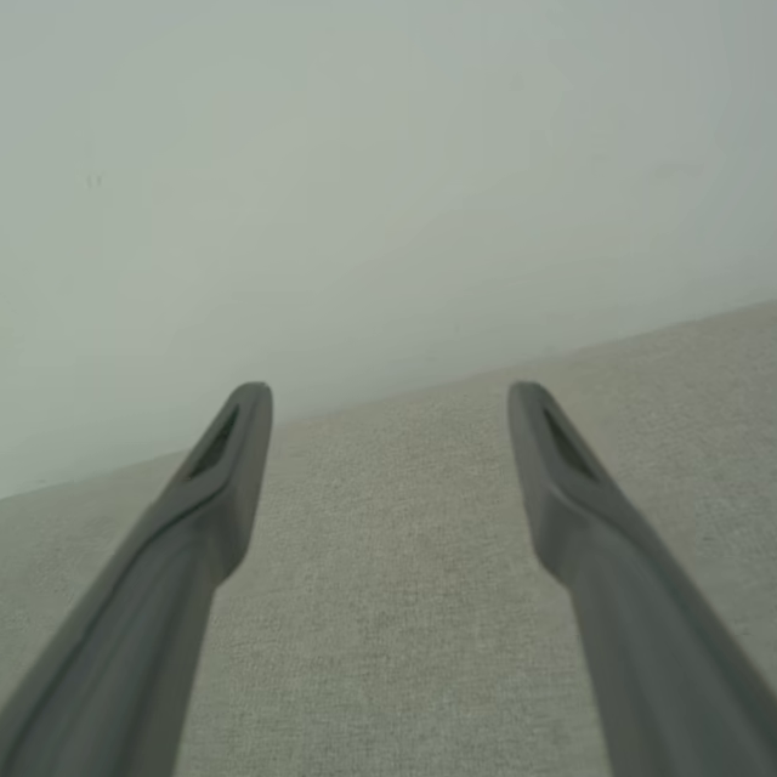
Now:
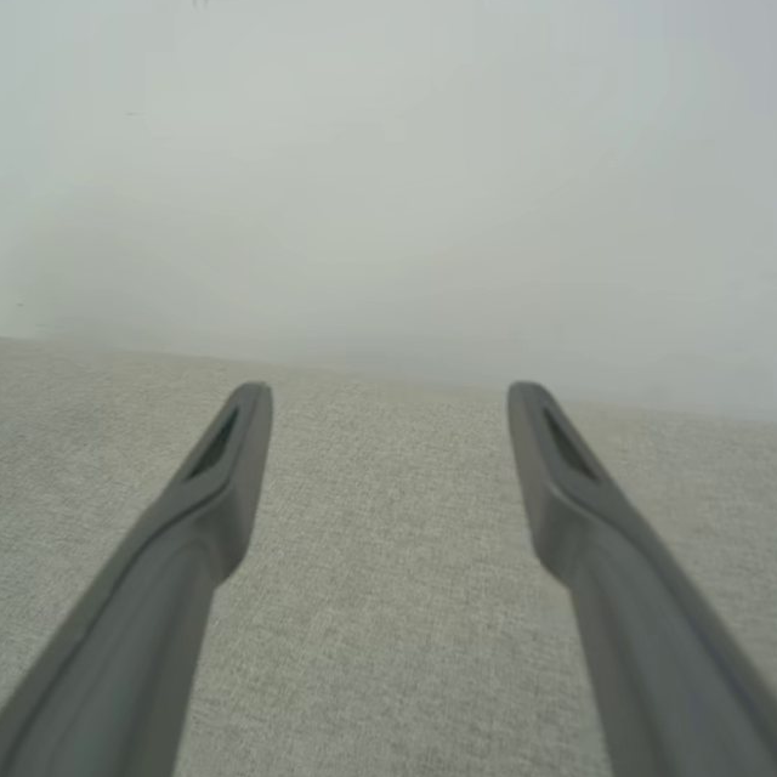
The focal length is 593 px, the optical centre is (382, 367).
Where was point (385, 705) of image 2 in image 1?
[352, 603]
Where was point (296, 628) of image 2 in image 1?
[286, 583]
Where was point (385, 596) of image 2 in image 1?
[342, 544]
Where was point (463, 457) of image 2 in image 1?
[383, 442]
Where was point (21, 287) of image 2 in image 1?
[15, 454]
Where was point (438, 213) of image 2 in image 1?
[329, 274]
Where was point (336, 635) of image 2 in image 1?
[314, 577]
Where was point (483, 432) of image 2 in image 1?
[397, 421]
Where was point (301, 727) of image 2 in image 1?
[301, 634]
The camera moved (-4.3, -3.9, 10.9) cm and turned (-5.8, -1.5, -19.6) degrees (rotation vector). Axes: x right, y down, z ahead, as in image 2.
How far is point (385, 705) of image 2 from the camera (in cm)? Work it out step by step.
Same point in image 1: (352, 603)
Lens distortion: small
Corrected for the turn = (352, 603) rotated by (5.8, 1.5, 19.6) degrees = (303, 517)
Disparity in y = 517 - 705 = -188 px
Pixels from centre = 517 - 367 = 150 px
Depth = (focal length × move down - pixels from centre × move ahead) / disparity = (593 × (-3.9) - 150 × 10.9) / (-188) = (-2312.7 - 1635) / (-188) = -3947.7 / (-188) = 21.0 cm
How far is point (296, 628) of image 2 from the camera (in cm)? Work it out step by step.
Same point in image 1: (286, 583)
Lens distortion: small
Corrected for the turn = (286, 583) rotated by (5.8, 1.5, 19.6) degrees = (249, 477)
Disparity in y = 477 - 628 = -151 px
Pixels from centre = 477 - 367 = 110 px
Depth = (focal length × move down - pixels from centre × move ahead) / disparity = (593 × (-3.9) - 110 × 10.9) / (-151) = (-2312.7 - 1199) / (-151) = -3511.7 / (-151) = 23.3 cm
